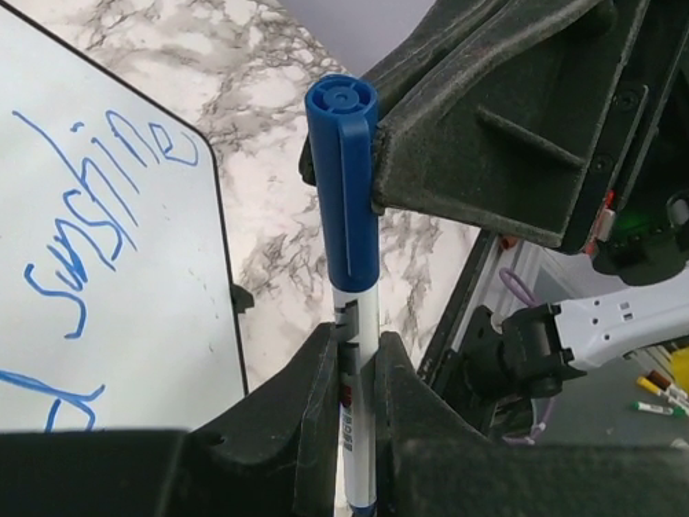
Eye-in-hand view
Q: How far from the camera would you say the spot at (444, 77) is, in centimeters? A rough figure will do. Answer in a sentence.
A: The spot at (444, 77) is at a depth of 11 cm.
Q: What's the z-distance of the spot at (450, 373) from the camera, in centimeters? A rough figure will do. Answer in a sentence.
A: From where the picture was taken, the spot at (450, 373) is about 62 cm away.
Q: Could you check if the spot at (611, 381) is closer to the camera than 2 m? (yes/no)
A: yes
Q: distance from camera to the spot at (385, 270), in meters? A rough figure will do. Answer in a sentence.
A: The spot at (385, 270) lies at roughly 0.64 m from the camera.
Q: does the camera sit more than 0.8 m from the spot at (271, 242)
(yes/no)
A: no
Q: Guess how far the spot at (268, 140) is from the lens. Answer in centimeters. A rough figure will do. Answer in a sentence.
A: The camera sees the spot at (268, 140) at a depth of 62 cm.
